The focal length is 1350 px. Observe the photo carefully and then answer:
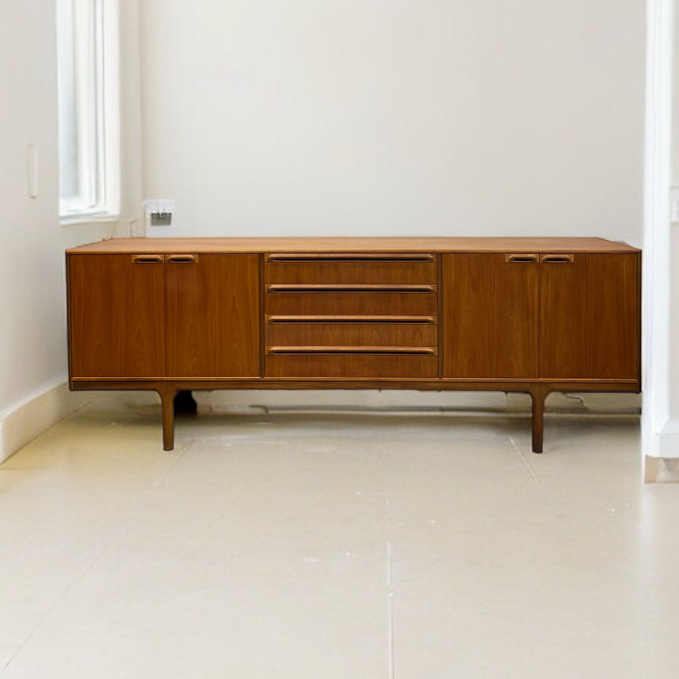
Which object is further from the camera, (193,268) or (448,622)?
(193,268)

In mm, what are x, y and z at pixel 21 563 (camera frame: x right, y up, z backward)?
(-801, -564, -3412)

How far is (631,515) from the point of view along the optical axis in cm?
389

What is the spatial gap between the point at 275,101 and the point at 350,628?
3.27 metres

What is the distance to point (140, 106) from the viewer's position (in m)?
5.77

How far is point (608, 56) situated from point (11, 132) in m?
2.46

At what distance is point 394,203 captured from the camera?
5704 mm

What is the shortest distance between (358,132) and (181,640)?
327 cm

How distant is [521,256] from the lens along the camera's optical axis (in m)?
4.74

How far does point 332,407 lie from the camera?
18.8 ft

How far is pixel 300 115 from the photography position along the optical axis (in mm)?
5709

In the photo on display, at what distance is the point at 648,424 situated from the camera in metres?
4.32

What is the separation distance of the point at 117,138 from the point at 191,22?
0.58m

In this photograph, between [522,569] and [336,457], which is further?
[336,457]

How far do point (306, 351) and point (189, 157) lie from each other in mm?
1336

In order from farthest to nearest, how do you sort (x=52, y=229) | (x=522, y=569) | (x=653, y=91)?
(x=52, y=229)
(x=653, y=91)
(x=522, y=569)

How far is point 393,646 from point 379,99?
335cm

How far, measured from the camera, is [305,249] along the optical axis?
483 cm

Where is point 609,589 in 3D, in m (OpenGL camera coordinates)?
(0.63, -0.58, -3.16)

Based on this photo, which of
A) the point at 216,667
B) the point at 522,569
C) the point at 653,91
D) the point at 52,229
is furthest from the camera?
the point at 52,229

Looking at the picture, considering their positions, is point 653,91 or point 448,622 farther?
point 653,91

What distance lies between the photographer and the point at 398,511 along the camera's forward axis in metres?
3.94

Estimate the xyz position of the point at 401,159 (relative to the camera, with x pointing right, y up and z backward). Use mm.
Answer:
(260, 757, -5692)
